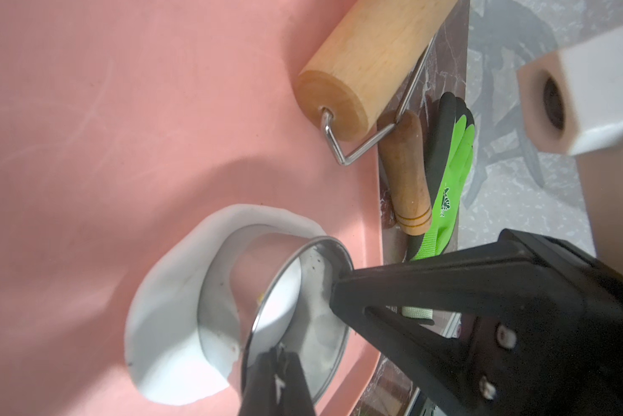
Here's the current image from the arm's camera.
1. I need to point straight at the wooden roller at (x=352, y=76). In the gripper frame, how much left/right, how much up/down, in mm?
right by 31 mm / up by 80 mm
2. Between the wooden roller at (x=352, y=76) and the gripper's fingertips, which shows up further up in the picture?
the wooden roller at (x=352, y=76)
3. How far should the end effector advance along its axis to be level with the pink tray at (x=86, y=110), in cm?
about 2.0 cm
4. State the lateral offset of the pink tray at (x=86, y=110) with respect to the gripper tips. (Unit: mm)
left by 53 mm
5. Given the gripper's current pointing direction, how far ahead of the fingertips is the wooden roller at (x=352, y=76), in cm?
about 6.0 cm
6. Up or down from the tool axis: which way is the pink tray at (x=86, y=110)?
up
